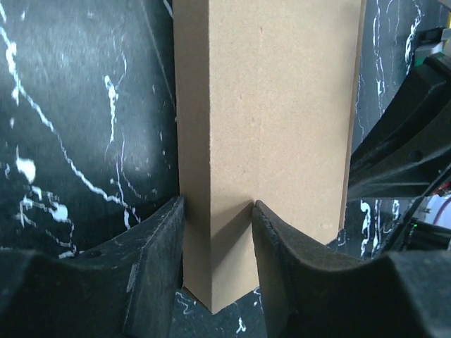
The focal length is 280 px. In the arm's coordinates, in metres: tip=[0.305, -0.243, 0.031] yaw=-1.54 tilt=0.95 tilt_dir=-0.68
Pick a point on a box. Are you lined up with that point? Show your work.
Box: at (268, 105)
Where the gripper would land if lowered vertically: (217, 205)
Error right in the picture ≈ 0.022 m
Error up in the picture ≈ 0.052 m
Picture right, in the arm's axes = (cos(yaw), sin(yaw)) = (cos(-1.54), sin(-1.54)) = (0.031, -1.000)
Picture up, in the arm's axes = (-sin(yaw), cos(yaw)) = (1.000, 0.031)
Move = error right · picture right + error up · picture up = 0.022 · (0.031, -1.000) + 0.052 · (1.000, 0.031) = (0.053, -0.020) m
New position = tip + move = (0.305, -0.243) + (0.053, -0.020) = (0.358, -0.263) m
Length of the move = √(0.053² + (-0.020)²) = 0.057 m
Lined up (within 0.02 m)? 0.057 ≥ 0.02, so no
